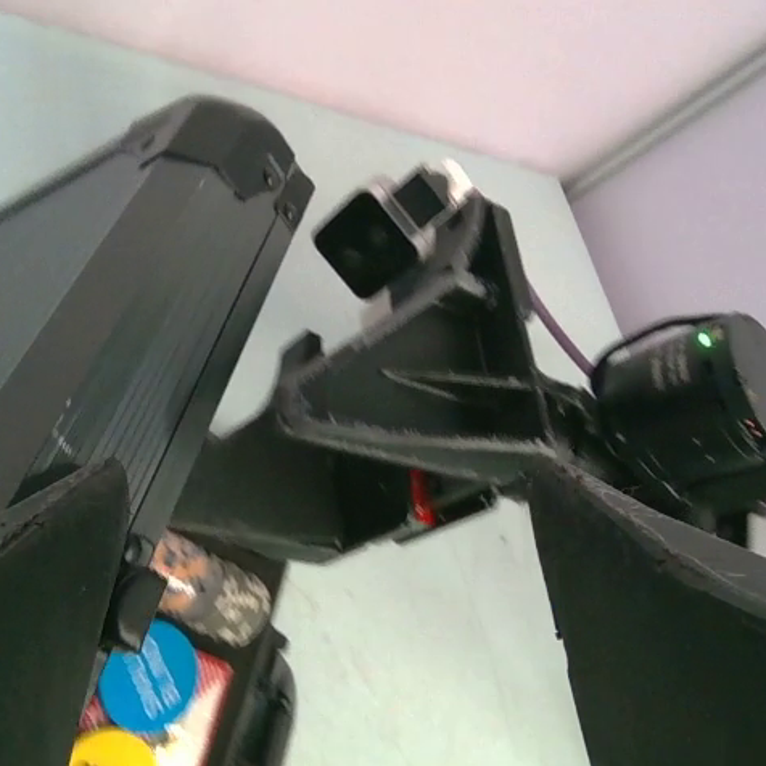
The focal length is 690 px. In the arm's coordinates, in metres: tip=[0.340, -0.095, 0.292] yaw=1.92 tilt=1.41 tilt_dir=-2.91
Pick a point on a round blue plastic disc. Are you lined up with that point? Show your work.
Round blue plastic disc: at (147, 683)
Going straight down, the gripper lands at: (7, 635)
Offset right in the image ≈ 0.053 m
Offset up in the image ≈ -0.025 m
Image right, in the arm's axes = (cos(yaw), sin(yaw)) = (cos(1.92), sin(1.92)) = (-0.342, 0.940)
Image up, in the arm's axes = (-sin(yaw), cos(yaw)) = (-0.940, -0.342)
Move = offset right × image right + offset up × image up = 0.053 × (-0.342, 0.940) + (-0.025) × (-0.940, -0.342) = (0.005, 0.058) m
Goal = tip + move = (0.340, -0.095) + (0.005, 0.058) = (0.345, -0.037) m
Distance to move = √(0.005² + 0.058²) = 0.058 m
Lined up (within 0.02 m)? 0.058 ≥ 0.02, so no
